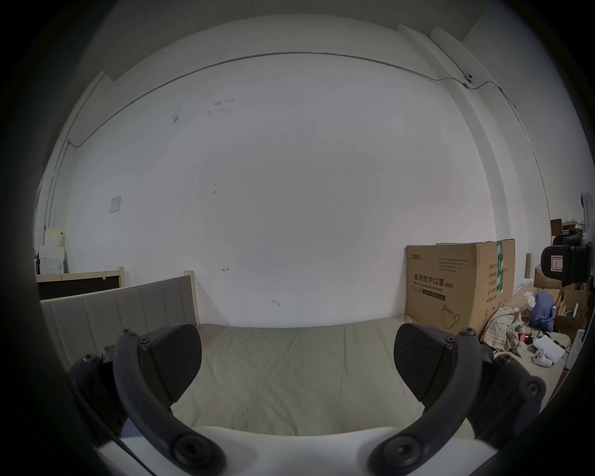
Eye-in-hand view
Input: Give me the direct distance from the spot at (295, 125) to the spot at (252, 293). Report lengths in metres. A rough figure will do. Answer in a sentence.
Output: The Euclidean distance from the spot at (295, 125) to the spot at (252, 293) measures 1.27m.
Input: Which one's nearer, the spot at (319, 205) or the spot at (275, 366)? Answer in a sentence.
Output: Depth-wise, of the spot at (319, 205) and the spot at (275, 366), the nearer is the spot at (275, 366).
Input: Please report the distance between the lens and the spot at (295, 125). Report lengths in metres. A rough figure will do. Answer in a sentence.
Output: In camera coordinates, the spot at (295, 125) has a depth of 1.17m.
